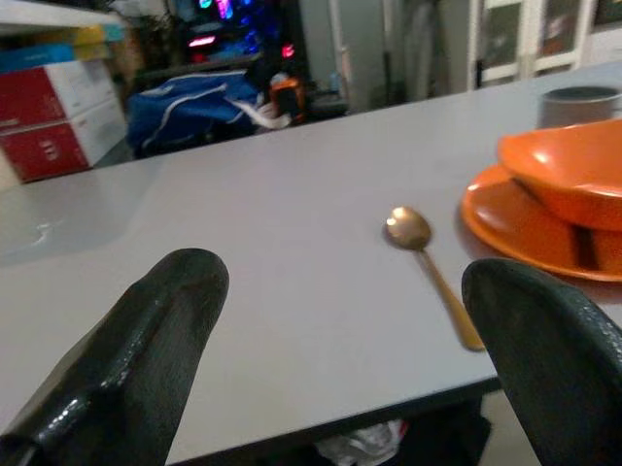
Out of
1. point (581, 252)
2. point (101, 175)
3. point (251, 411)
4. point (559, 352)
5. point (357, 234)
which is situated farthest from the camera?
point (101, 175)

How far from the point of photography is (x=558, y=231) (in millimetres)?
341

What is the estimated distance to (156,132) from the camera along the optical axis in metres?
0.892

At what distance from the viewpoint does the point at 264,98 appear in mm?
1021

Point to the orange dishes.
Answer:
[558,193]

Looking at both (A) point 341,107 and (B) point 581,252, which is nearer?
(B) point 581,252

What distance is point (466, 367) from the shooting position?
0.243m

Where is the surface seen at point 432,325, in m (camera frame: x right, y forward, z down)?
(0.083, 0.277, 0.066)

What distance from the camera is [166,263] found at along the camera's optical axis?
0.279 ft

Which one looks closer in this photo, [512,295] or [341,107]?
[512,295]

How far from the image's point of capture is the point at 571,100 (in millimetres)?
448

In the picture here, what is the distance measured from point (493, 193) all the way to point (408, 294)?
6.85 inches

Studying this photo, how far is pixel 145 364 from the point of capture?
2.45 inches

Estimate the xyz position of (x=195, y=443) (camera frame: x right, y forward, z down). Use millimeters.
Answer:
(-69, 230, 123)

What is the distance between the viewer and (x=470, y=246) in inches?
13.76

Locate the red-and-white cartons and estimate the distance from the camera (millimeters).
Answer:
[53, 126], 813 millimeters

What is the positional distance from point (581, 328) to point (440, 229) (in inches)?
12.78

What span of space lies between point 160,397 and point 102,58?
120.8 centimetres

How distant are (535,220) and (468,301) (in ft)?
1.014
